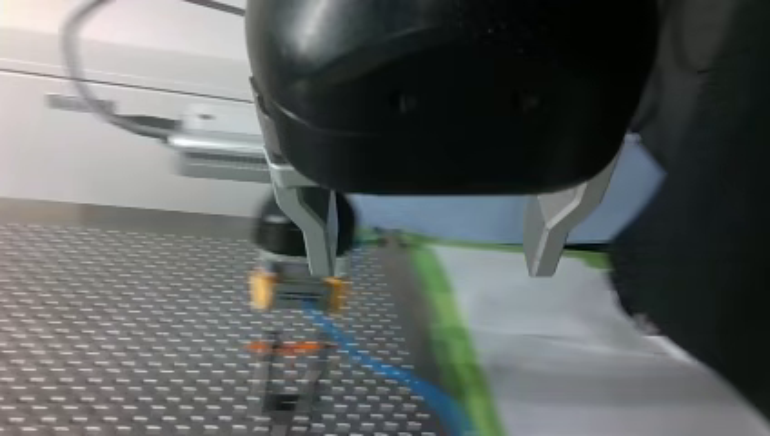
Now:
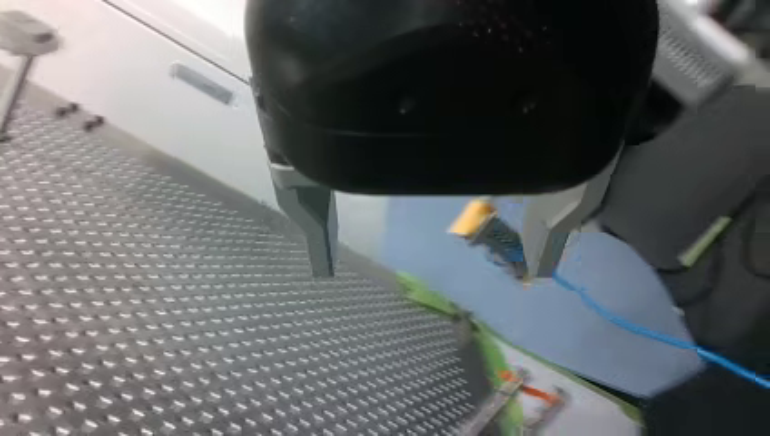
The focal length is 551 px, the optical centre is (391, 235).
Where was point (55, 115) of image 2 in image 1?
out of view
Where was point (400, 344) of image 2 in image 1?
hidden
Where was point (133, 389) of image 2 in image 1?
out of view
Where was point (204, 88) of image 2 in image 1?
[84, 106]
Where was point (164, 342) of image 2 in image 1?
[36, 398]
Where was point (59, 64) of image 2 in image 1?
out of view
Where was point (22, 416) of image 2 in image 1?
out of view
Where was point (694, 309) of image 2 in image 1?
[642, 131]
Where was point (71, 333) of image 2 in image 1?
out of view
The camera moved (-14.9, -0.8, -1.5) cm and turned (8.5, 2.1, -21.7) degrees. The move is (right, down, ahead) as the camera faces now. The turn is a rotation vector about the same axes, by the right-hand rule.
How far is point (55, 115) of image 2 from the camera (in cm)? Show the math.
In image 1: out of view, so can't triangulate
Estimated depth ≈ 58.9 cm
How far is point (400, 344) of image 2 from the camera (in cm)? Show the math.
In image 1: hidden, so can't triangulate
Estimated depth ≈ 59.1 cm
